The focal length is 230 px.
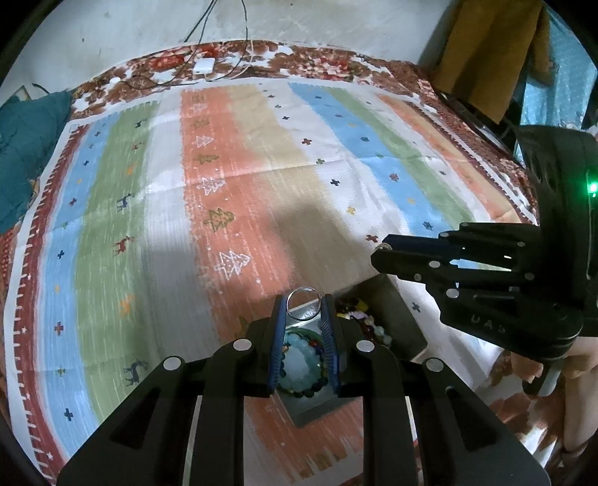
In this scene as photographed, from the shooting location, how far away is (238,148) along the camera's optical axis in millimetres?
371

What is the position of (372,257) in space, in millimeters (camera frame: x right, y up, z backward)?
(49, -7, -159)

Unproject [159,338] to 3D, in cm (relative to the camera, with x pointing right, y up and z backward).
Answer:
(-14.9, -9.5, -19.1)

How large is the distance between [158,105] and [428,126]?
0.86m

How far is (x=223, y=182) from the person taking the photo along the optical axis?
32.3 centimetres

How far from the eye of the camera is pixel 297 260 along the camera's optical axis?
278mm

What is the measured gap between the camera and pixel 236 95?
0.48m

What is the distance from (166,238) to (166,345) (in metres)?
0.13

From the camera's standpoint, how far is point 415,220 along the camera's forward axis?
36.0 centimetres

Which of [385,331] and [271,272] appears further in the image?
[271,272]

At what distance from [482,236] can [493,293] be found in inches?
2.65

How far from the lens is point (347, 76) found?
0.72 metres

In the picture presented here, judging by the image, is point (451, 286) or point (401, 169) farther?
point (401, 169)

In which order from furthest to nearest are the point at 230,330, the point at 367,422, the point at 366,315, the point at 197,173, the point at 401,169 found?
the point at 401,169 → the point at 197,173 → the point at 366,315 → the point at 230,330 → the point at 367,422

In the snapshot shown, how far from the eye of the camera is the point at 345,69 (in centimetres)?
72.7

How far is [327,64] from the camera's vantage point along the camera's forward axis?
27.74 inches

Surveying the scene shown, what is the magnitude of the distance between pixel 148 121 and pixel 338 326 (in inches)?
22.20

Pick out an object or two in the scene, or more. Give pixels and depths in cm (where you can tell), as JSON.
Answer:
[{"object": "striped mat", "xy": [243, 187], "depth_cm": 32.3}, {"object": "brown floral cloth", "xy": [318, 64], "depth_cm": 69.1}, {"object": "dark tray", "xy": [406, 318], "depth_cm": 20.0}, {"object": "thin silver ring", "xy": [303, 302]}]
